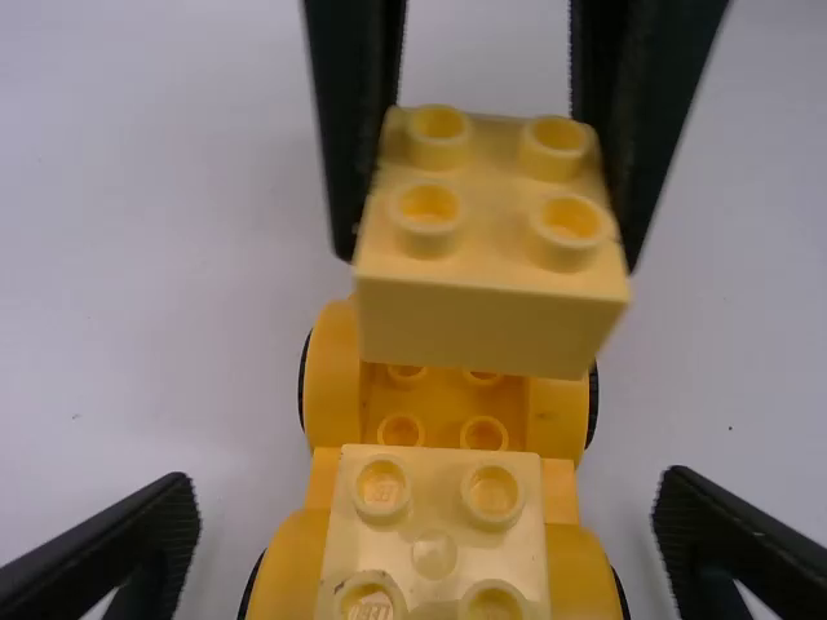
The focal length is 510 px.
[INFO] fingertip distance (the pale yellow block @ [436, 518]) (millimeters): 20
